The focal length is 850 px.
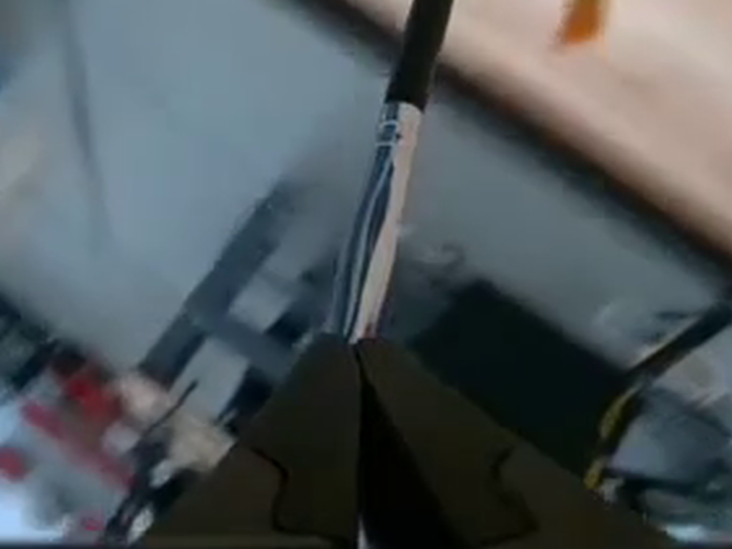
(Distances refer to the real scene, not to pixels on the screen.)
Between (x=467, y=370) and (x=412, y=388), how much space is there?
240.3 centimetres

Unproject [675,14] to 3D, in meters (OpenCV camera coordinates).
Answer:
(0.134, -0.114, 0.376)

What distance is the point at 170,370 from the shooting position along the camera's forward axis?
2.646m

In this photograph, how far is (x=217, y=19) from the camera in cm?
220.9

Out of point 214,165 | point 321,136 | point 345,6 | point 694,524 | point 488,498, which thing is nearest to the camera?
point 488,498

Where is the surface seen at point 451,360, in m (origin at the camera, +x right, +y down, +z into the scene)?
(0.237, 0.244, 2.470)

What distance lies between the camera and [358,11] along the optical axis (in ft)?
1.585

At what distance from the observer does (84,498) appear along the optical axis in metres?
5.107

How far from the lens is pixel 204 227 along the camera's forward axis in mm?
3586

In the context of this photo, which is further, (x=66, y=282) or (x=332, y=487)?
(x=66, y=282)

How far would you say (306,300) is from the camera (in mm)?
3100

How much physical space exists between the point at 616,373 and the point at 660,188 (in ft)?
7.017

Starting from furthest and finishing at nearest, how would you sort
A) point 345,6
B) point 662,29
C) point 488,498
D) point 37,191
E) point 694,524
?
point 37,191 → point 694,524 → point 345,6 → point 662,29 → point 488,498

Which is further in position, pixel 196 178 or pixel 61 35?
pixel 196 178

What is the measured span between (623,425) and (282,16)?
147.0 cm

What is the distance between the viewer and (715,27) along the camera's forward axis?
1.218ft

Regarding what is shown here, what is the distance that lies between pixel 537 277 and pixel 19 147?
2.903m

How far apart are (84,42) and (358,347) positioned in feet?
9.592

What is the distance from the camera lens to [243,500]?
2.56 inches

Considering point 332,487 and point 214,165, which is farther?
point 214,165

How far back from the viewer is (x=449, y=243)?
8.136 ft

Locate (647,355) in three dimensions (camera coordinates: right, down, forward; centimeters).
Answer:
(74.6, 21.4, 236.2)

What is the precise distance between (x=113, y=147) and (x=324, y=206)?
115.4 centimetres
